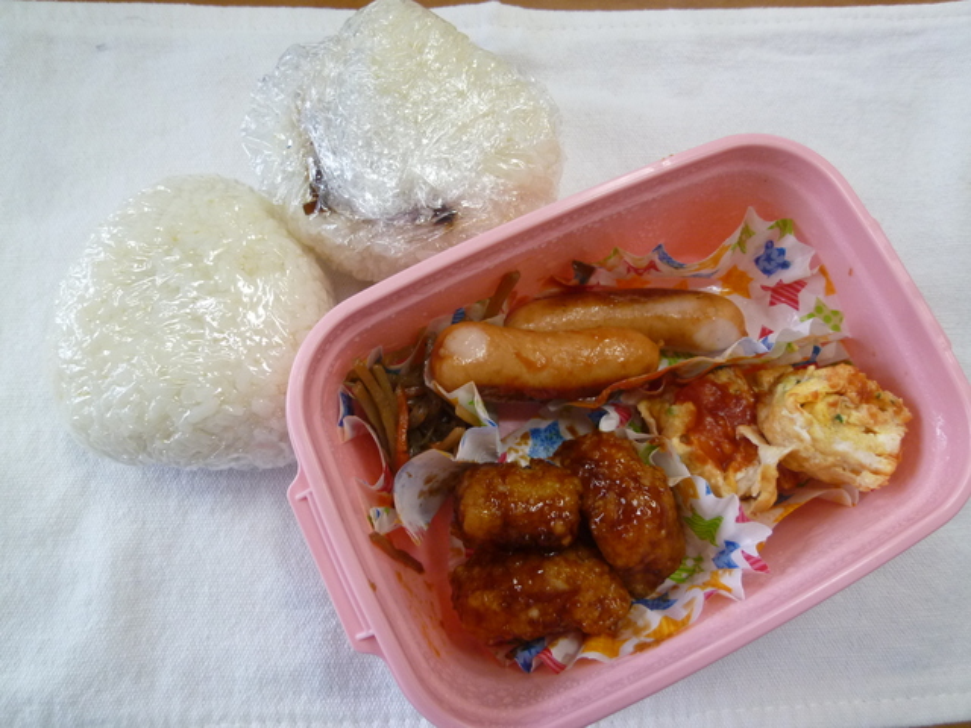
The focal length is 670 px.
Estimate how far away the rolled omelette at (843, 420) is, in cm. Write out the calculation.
Edge pixels: (757, 419), (911, 419)
Actual size ≈ 5.0 cm
Size in the image = 911 - 757 = 154 px
Distance = focal length * actual size / size in the image = 670 * 5.0 / 154 = 21.8 cm
